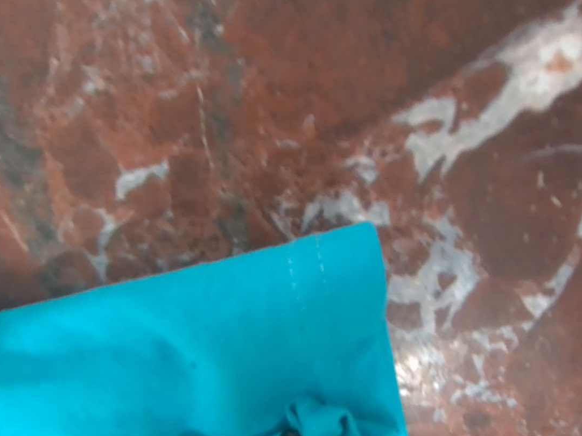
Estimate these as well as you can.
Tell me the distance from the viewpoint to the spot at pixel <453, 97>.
8.9 cm.
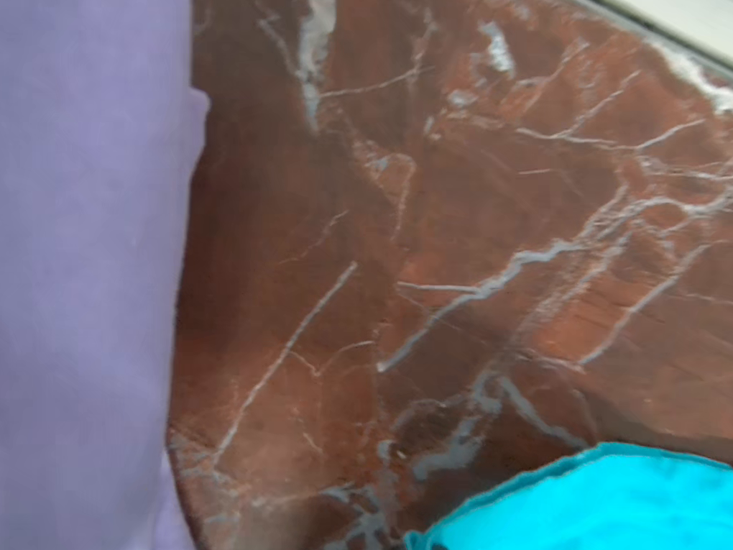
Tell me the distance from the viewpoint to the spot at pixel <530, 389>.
14.2 cm.
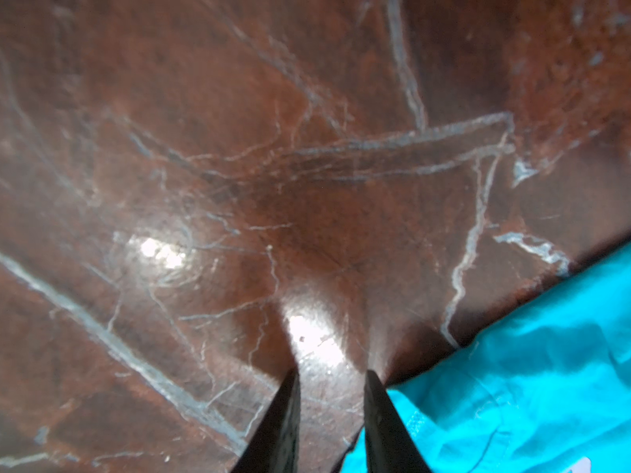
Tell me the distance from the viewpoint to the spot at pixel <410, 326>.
9.2 cm.
